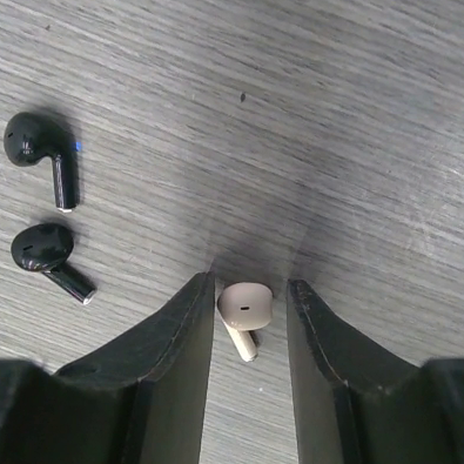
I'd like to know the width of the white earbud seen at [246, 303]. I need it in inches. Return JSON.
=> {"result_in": 0.6}
